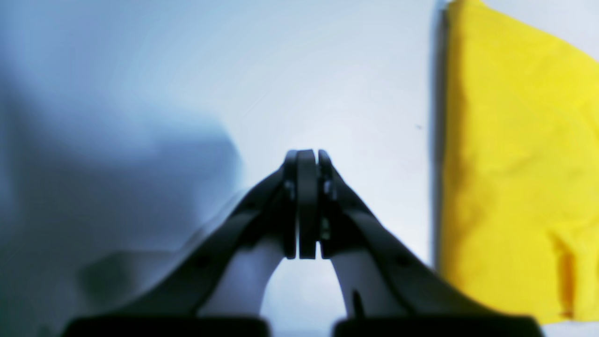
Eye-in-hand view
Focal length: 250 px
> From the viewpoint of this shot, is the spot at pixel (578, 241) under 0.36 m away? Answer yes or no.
Yes
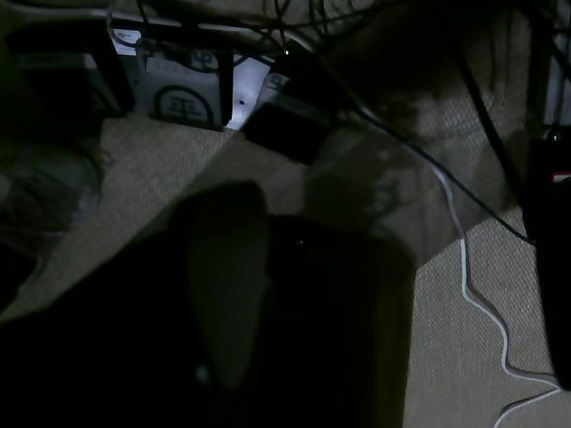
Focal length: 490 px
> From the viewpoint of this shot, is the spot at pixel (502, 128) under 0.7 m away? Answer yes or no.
Yes
